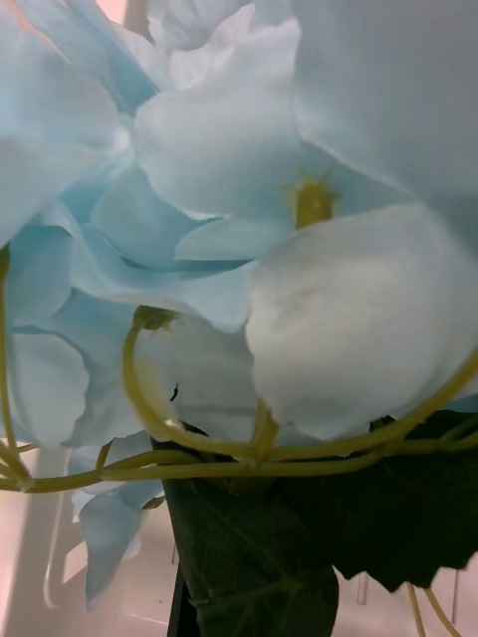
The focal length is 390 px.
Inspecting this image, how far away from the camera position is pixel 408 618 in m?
0.214

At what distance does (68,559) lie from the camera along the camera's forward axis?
0.186m

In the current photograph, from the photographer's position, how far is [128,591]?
0.733 ft

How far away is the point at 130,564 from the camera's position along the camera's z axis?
0.227 metres

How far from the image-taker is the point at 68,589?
187 millimetres

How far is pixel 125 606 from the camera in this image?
0.222m

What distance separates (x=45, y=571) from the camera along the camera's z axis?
17.4 centimetres

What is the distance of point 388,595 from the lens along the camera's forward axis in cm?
21.6
